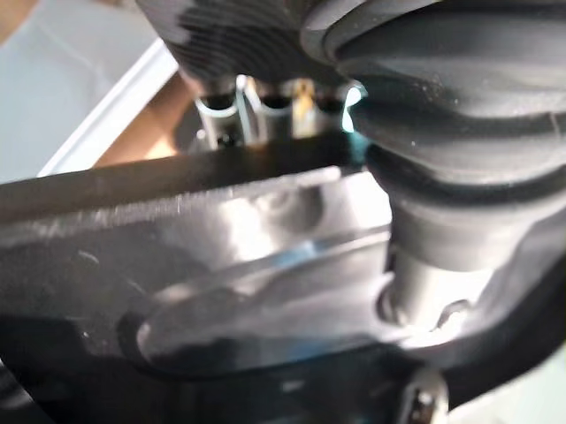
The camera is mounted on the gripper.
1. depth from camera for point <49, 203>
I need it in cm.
Depth: 7.3 centimeters.
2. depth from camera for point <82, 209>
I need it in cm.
Close to 7.0 centimeters.
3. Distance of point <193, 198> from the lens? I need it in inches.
Approximately 2.8 inches.
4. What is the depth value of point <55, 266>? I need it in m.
The camera is 0.112 meters from point <55, 266>.
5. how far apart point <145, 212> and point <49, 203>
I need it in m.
0.027 meters
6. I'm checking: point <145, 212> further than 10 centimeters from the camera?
nope
